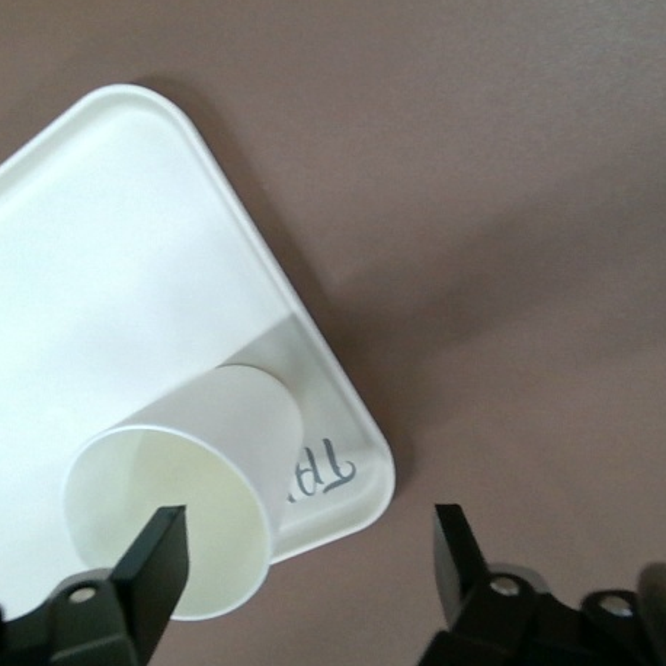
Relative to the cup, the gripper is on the right.
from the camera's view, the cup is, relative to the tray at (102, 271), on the right.
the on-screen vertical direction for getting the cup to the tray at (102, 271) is up
